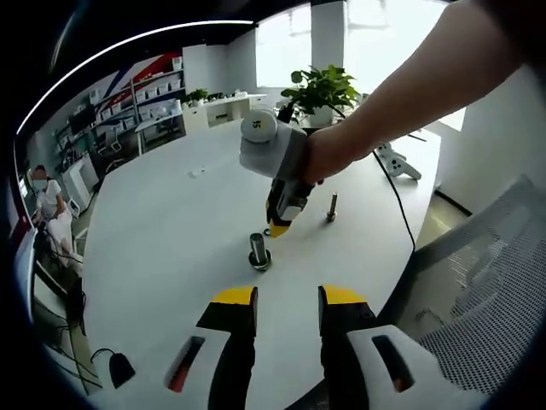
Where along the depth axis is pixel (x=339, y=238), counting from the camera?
32.4 centimeters

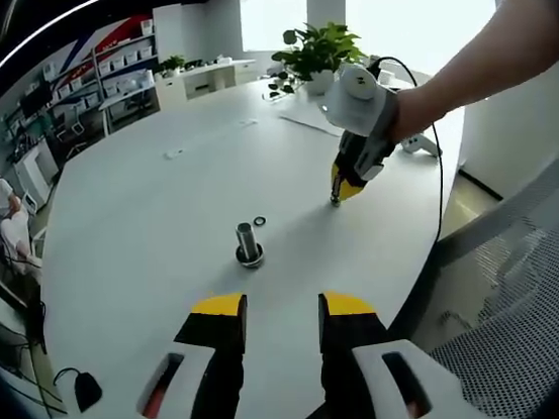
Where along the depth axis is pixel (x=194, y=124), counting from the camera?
67.1 centimeters

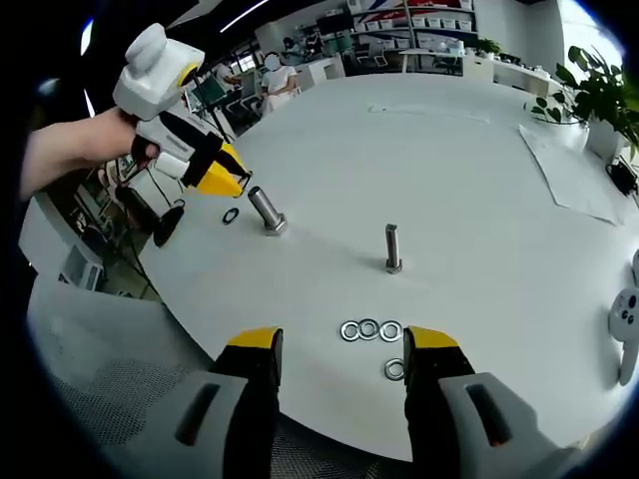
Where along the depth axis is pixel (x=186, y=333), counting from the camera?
22.5 centimeters

